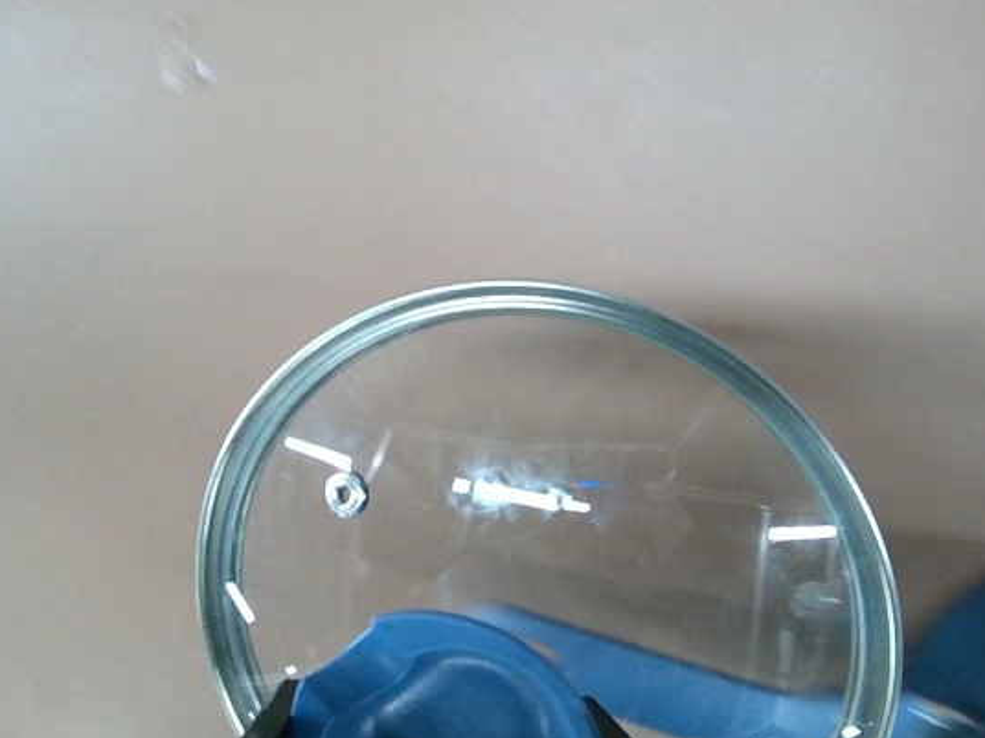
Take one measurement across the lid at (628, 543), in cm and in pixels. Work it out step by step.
True size: about 17.3 cm
Endpoints: (212, 478), (891, 584)
Size in the image = sqrt((891 - 212)^2 + (584 - 478)^2) = 687 px
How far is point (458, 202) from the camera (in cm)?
30.9
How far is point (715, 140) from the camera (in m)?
0.272
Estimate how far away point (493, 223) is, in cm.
30.7
